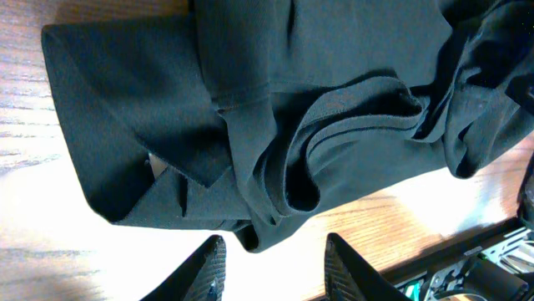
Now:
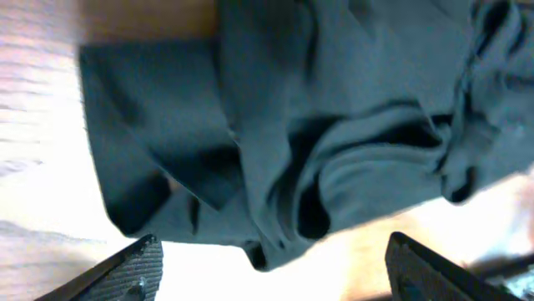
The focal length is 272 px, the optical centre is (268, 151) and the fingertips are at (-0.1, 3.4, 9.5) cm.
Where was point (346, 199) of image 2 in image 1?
[333, 175]
